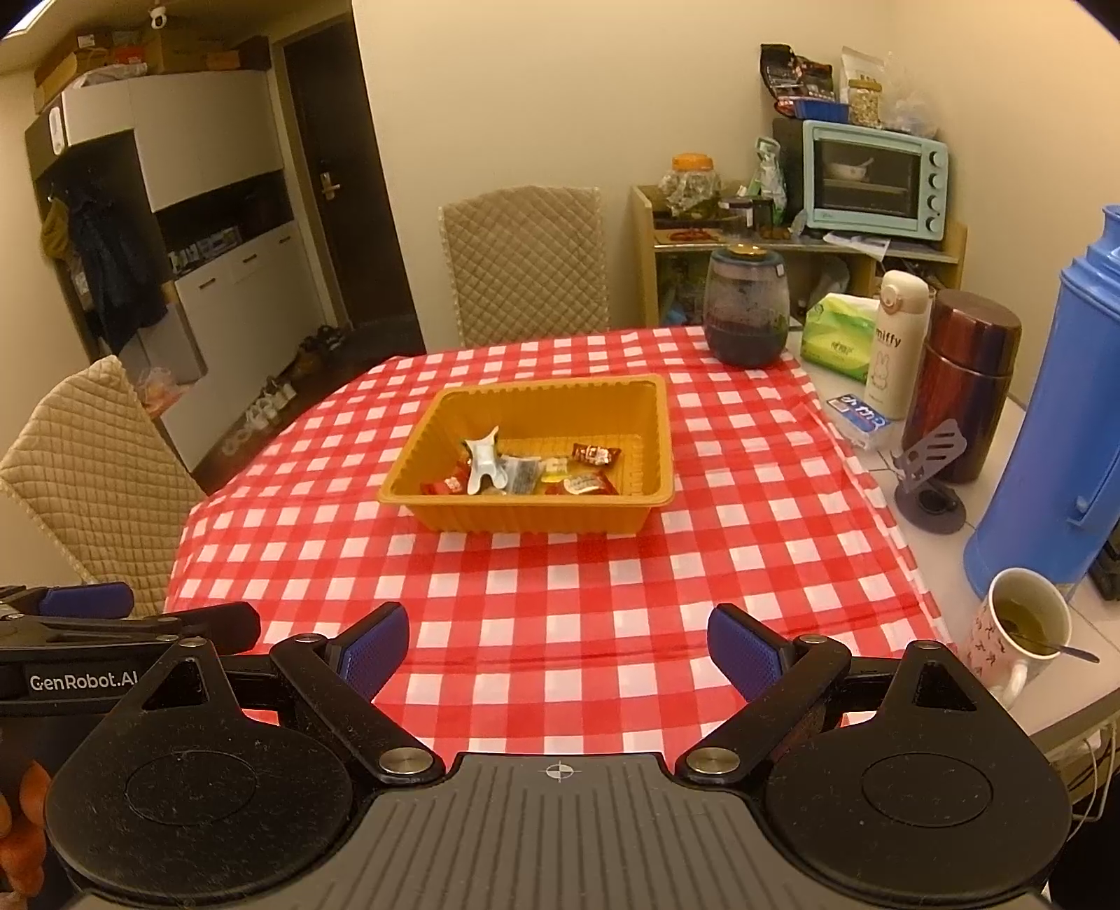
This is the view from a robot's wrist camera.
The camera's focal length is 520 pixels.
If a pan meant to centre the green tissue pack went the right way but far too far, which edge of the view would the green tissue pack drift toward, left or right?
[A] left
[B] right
A
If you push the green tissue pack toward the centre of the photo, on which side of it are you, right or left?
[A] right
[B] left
A
